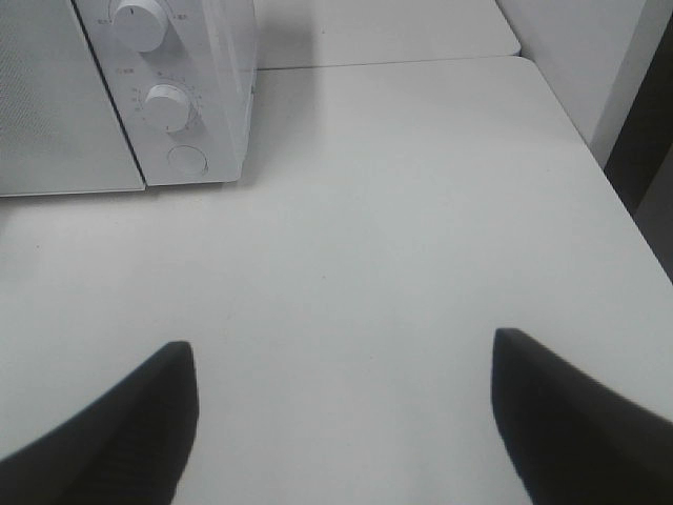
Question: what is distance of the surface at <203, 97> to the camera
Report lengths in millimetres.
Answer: Maybe 444 mm.

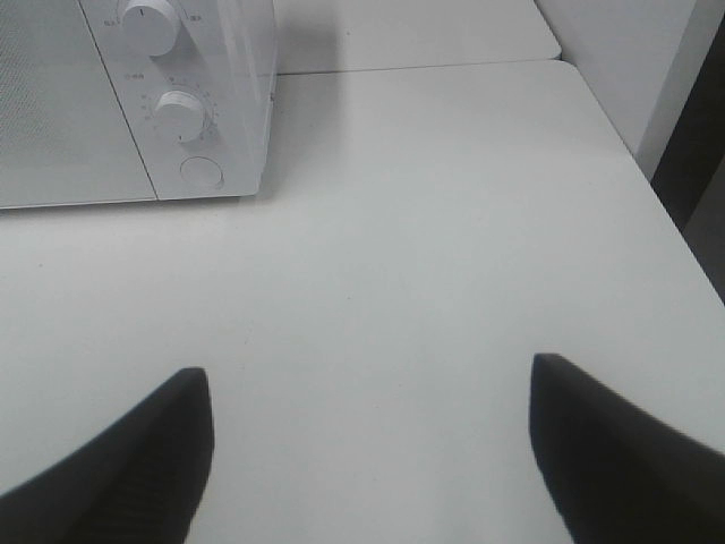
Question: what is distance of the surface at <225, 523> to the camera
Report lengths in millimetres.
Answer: Maybe 342 mm.

